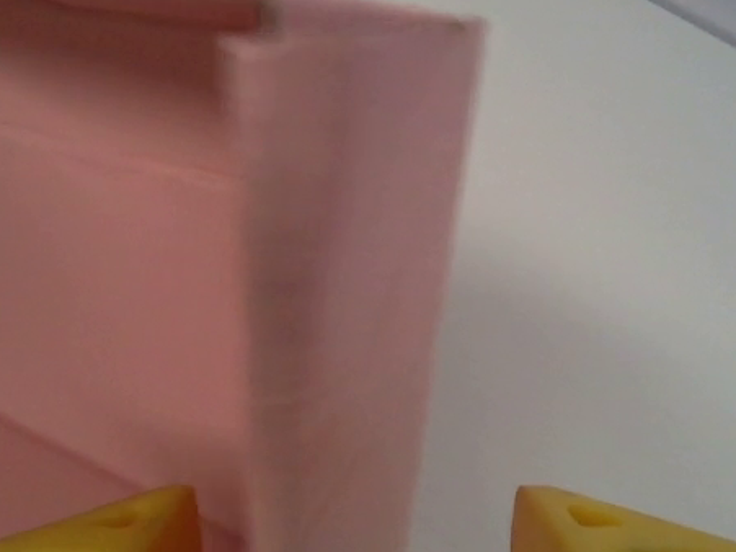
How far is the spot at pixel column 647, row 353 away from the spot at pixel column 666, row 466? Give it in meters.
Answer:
0.046
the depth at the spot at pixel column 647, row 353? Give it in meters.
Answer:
0.262
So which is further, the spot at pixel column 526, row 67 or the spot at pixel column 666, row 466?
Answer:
spot at pixel column 526, row 67
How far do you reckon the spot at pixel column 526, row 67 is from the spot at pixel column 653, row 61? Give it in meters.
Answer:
0.088
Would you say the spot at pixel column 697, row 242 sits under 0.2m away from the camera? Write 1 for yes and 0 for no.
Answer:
0
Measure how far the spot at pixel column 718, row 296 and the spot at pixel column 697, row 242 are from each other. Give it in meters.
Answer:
0.029
